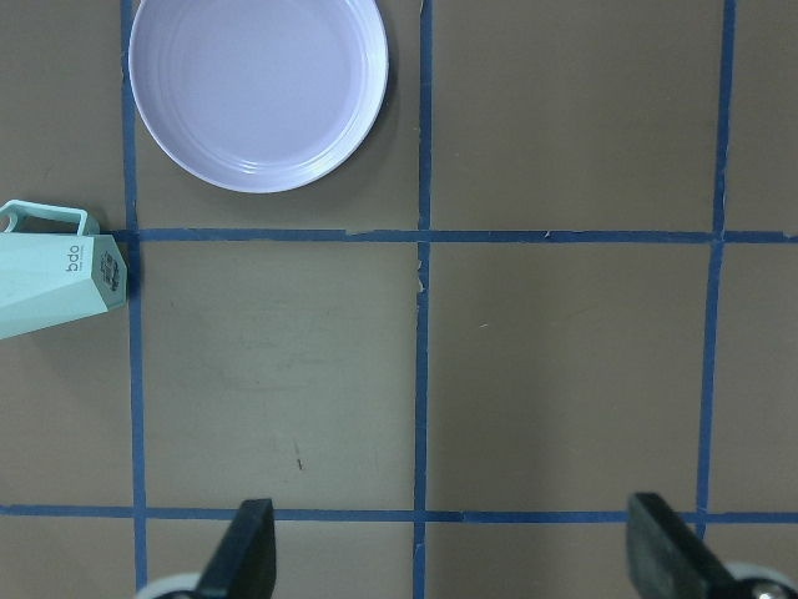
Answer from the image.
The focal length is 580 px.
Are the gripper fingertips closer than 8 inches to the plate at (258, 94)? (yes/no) no
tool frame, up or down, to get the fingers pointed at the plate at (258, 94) up
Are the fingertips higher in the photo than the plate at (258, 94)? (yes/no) no
